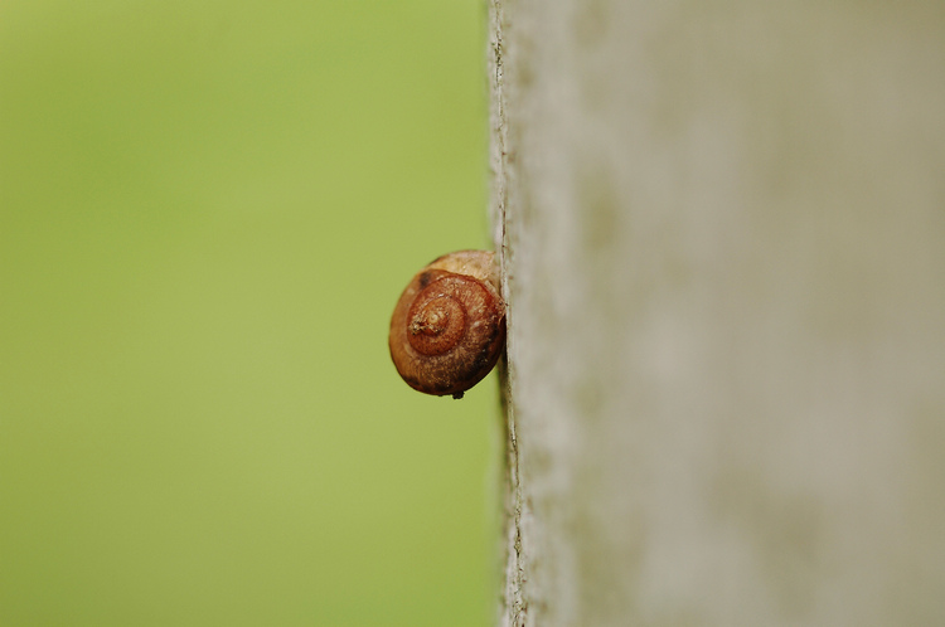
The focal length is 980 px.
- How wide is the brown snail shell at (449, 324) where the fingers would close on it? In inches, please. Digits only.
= 0.6
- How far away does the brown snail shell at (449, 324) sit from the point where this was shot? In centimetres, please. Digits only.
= 9.4
